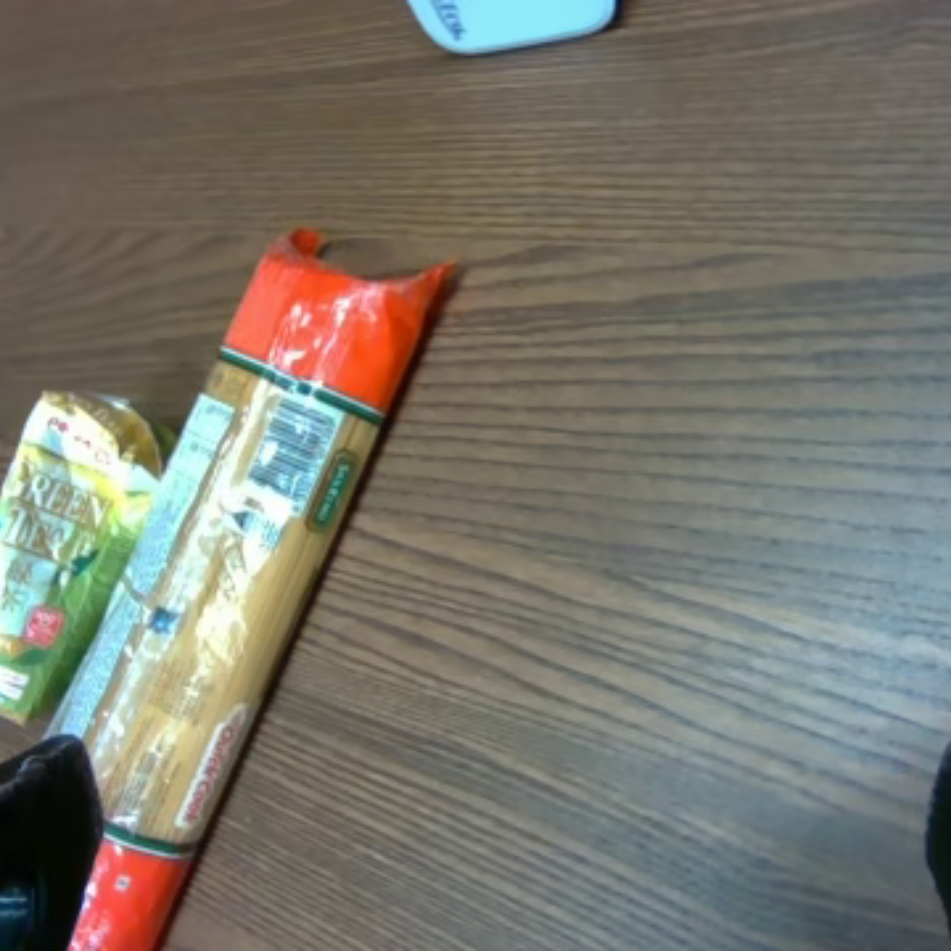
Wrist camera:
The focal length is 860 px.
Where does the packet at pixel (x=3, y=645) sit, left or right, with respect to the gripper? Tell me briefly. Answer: I'd say left.
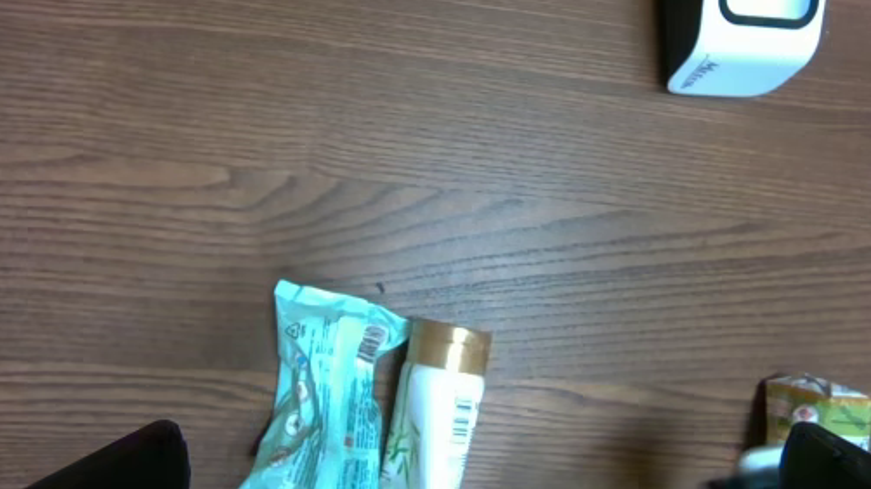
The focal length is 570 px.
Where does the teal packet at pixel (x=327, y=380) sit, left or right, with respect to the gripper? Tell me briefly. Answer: I'd say left.
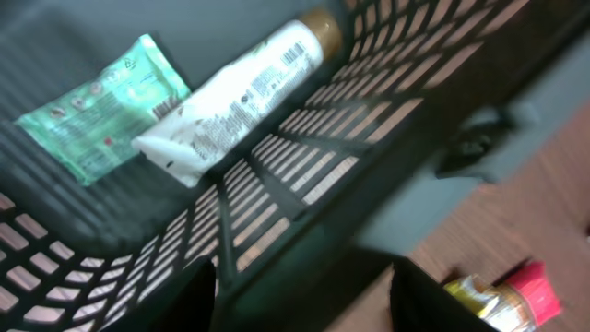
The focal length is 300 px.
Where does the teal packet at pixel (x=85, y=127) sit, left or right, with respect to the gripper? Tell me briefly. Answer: I'd say left.
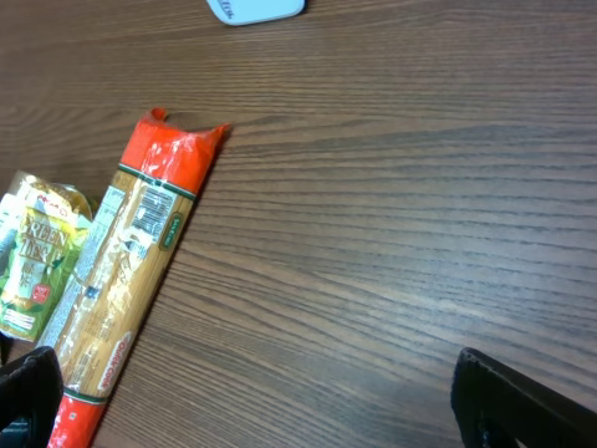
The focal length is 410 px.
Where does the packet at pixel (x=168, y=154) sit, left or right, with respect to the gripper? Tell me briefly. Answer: I'd say left.
